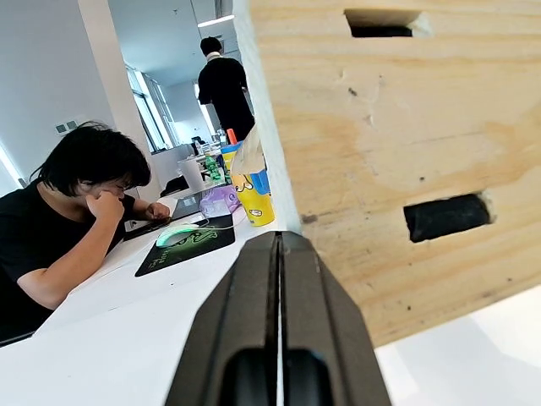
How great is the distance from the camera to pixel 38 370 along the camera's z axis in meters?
0.370

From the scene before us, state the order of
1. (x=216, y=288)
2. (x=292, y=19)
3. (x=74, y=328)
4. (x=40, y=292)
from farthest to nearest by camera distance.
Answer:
(x=40, y=292), (x=74, y=328), (x=292, y=19), (x=216, y=288)

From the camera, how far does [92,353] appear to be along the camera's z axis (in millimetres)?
377

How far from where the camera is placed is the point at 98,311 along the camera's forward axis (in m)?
0.488

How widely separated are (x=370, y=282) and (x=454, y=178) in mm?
56

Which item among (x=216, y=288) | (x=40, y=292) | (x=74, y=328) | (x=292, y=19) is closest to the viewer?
(x=216, y=288)

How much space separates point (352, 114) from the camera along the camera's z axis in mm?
99

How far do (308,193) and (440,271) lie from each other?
0.212 ft

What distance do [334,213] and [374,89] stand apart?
52mm

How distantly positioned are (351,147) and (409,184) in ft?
0.092

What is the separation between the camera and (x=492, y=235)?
0.109 m

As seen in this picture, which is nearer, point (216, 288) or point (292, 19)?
point (216, 288)

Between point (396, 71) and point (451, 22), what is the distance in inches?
1.41

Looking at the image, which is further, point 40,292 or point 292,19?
point 40,292

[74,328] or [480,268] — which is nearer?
[480,268]

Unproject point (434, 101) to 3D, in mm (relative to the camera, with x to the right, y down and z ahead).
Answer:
(65, -49, 105)

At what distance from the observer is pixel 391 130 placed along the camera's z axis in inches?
4.00

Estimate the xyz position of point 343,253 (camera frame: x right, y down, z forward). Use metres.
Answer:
(0.026, 0.012, 0.097)

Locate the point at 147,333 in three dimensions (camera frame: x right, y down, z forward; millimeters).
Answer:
(-194, 169, 387)

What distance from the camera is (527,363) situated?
20.9 cm

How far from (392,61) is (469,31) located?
4.1cm

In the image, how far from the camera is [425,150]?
0.338 ft

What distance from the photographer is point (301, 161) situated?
3.77 inches
